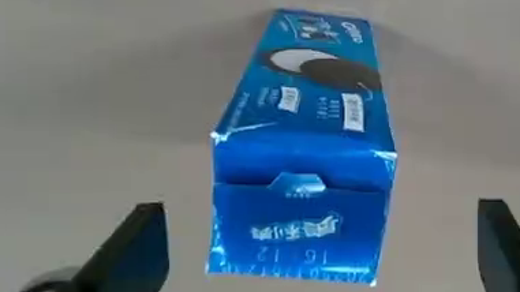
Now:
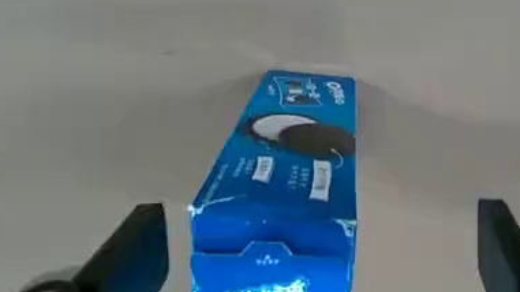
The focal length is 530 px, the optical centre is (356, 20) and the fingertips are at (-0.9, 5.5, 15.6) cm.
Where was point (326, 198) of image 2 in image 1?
[362, 129]
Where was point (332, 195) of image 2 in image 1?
[367, 127]
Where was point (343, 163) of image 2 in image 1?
[372, 96]
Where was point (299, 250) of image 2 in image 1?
[333, 183]
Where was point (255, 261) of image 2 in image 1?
[285, 194]
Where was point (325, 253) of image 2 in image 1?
[362, 186]
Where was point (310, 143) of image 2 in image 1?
[335, 77]
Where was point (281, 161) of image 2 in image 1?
[307, 93]
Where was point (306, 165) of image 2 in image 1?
[334, 97]
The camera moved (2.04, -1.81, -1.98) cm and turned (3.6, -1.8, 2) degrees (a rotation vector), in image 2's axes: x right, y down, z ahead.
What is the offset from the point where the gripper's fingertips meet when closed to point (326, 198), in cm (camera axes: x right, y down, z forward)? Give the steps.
In image 1: (362, 129)
Lens distortion: small
Corrected for the turn = (362, 129) rotated by (-3.6, 1.8, -2) degrees = (383, 164)
Disparity in x = 383 - 326 = 57 px
Pixels from centre = 383 - 356 = 27 px
Depth = (focal length · move right - pixels from centre · move ahead) / disparity = (530 · 2.04 - 27 · (-1.98)) / 57 = (1081.2 - (-53.46)) / 57 = 1134.66 / 57 = 19.9 cm
Right of the camera = (x - centre x) · depth / focal length = (326 - 356) · 19.9 / 530 = -1.1 cm
Down from the camera = (y - centre y) · depth / focal length = (198 - 20) · 19.9 / 530 = 6.7 cm
Offset = (right, down, depth) - fingertips = (-1.1, 6.7, 19.9) - (-0.9, 5.5, 15.6) = (-0.2, 1.2, 4.3) cm
Would closing now pinch that exact spot? no
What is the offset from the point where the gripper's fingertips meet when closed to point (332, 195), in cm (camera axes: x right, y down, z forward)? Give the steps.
In image 1: (367, 127)
Lens distortion: small
Corrected for the turn = (367, 127) rotated by (-3.6, 1.8, -2) degrees = (388, 162)
Disparity in x = 388 - 332 = 56 px
Pixels from centre = 388 - 356 = 32 px
Depth = (focal length · move right - pixels from centre · move ahead) / disparity = (530 · 2.04 - 32 · (-1.98)) / 56 = (1081.2 - (-63.36)) / 56 = 1144.56 / 56 = 20.4 cm
Right of the camera = (x - centre x) · depth / focal length = (332 - 356) · 20.4 / 530 = -0.9 cm
Down from the camera = (y - centre y) · depth / focal length = (195 - 20) · 20.4 / 530 = 6.7 cm
Offset = (right, down, depth) - fingertips = (-0.9, 6.7, 20.4) - (-0.9, 5.5, 15.6) = (0.0, 1.2, 4.8) cm
Would closing now pinch that exact spot? no
